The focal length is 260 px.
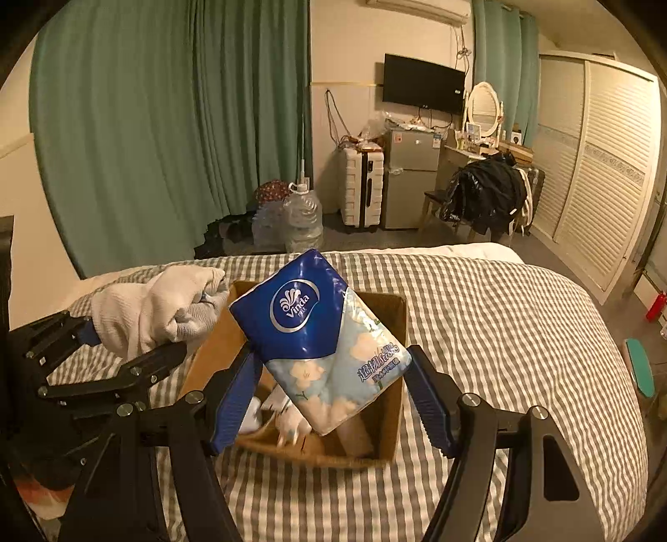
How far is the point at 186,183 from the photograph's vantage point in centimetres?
152.5

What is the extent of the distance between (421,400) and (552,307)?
57.1 cm

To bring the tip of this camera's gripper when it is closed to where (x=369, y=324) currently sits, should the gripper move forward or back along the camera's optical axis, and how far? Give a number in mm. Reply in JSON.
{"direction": "back", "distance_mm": 22}

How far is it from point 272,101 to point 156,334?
219.8cm

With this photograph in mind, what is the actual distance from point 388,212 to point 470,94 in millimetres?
1388

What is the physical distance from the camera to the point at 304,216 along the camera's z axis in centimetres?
157.3

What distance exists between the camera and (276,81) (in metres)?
1.577

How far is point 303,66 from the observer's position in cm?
148.8

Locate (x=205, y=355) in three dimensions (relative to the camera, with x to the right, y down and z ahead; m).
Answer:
(-0.143, 0.085, 0.254)

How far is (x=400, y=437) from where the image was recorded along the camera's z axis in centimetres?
26.7

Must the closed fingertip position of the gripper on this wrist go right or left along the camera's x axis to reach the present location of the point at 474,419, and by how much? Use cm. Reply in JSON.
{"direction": "right", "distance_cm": 4.3}

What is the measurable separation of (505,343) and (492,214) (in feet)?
3.181

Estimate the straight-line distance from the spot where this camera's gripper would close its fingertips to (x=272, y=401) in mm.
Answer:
184

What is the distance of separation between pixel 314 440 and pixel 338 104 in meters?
2.122

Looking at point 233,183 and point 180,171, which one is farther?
point 233,183

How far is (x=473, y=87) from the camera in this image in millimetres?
1540

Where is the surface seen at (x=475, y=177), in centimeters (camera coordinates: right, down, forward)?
(70.9, -51.2, 107.1)

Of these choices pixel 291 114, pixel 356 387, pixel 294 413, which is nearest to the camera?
pixel 356 387

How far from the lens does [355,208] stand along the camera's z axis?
1824 mm

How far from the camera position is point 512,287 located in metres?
0.458

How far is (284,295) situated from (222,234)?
2.073m

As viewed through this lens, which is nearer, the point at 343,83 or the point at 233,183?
the point at 343,83

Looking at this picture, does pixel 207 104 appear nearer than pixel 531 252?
Yes

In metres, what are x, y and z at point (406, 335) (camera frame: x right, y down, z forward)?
(0.075, 0.058, 0.253)

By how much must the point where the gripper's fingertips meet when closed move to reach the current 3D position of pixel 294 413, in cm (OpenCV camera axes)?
(-4.3, 10.6, 11.7)

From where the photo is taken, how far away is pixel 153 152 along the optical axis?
1.008 metres

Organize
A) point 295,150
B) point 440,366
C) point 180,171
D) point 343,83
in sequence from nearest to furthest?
point 440,366
point 180,171
point 343,83
point 295,150
